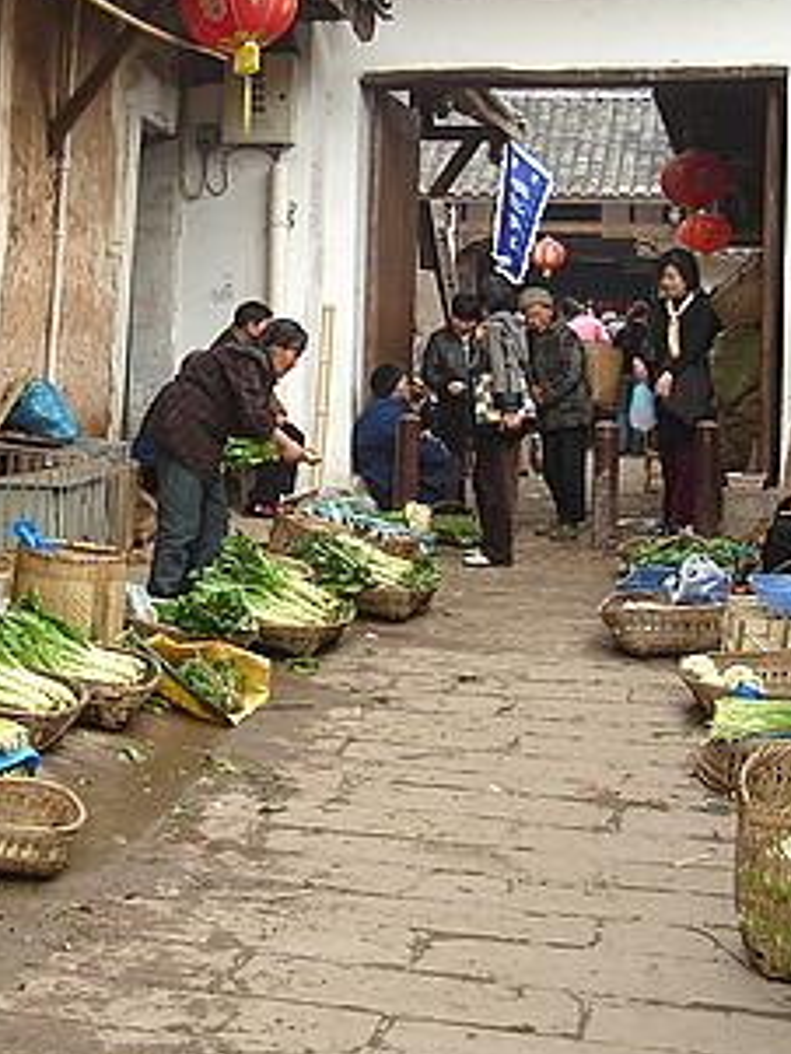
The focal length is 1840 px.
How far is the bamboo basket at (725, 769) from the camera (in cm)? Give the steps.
Opposite edges: (696, 749), (757, 749)
True size ≈ 21.9 cm
Apparent size = 757 - 696 = 61 px
Depth = focal length · true size / apparent size = 1840 · 21.9 / 61 = 660.6 cm
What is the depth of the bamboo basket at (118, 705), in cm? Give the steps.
Opposite edges: (81, 712), (150, 702)
True size ≈ 26.8 cm
Apparent size = √((150 - 81)² + (712 - 702)²) = 70 px
Depth = focal length · true size / apparent size = 1840 · 26.8 / 70 = 704.5 cm
